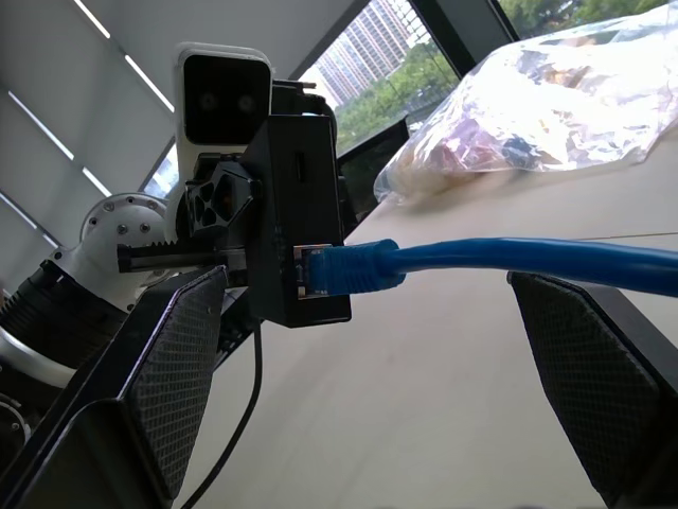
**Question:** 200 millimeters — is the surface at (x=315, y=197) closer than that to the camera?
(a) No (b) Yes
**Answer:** b

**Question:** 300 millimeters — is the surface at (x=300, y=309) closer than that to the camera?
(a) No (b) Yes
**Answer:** b

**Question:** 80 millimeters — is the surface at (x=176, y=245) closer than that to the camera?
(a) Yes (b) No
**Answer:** b

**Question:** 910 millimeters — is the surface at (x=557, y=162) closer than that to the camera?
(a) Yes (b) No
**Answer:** a

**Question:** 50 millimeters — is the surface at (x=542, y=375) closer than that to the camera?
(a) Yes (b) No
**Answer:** b

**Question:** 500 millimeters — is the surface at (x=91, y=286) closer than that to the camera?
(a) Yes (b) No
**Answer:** a

